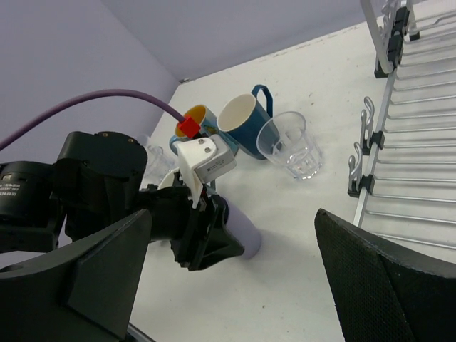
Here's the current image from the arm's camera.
**Approach-axis distance from fingertips to the mug at (243, 117), please. Roughly is fine. Spell it out.**
Twenty-nine centimetres.

**Along the gripper's pointing direction, how far is the fingertip plane from the dish rack at (404, 189)? Roughly is fine. Spell it out.**
Fourteen centimetres.

**Work out how far left or right the dish rack at (404, 189) is from the claw. Roughly is fine. Spell it out.**
Right twenty-two centimetres.

**Align with the mug at (243, 117): left or right?**
Right.

